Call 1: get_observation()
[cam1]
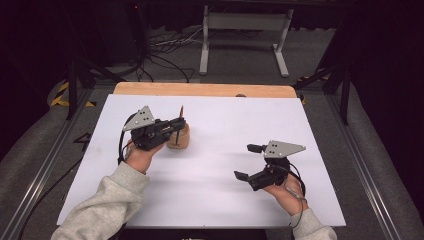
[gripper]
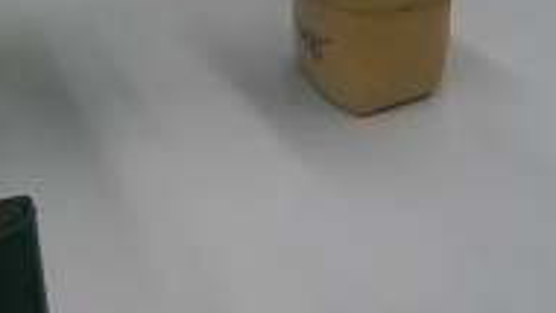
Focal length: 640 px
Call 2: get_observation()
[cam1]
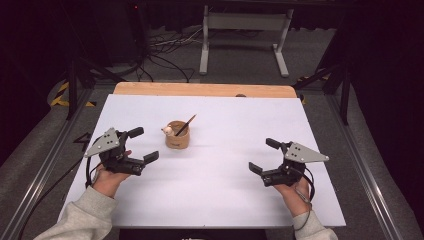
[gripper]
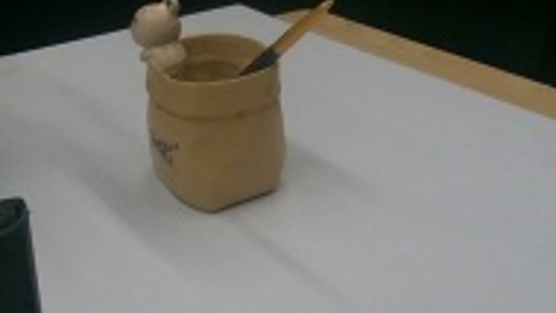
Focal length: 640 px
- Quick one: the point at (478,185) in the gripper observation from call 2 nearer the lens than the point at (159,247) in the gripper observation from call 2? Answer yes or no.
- No.
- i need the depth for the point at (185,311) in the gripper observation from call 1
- 23.4 cm.
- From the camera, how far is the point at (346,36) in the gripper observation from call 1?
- 29.1 cm.
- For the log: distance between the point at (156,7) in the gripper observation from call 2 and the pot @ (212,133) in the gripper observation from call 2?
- 7.5 cm.
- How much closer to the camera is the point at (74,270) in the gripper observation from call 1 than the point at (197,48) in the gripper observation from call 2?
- 12.3 cm.
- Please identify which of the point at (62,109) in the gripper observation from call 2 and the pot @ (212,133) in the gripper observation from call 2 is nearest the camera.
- The pot @ (212,133) in the gripper observation from call 2.
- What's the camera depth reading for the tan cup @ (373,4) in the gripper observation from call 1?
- 27.6 cm.
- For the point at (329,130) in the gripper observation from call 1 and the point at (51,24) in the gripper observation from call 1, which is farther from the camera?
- The point at (51,24) in the gripper observation from call 1.
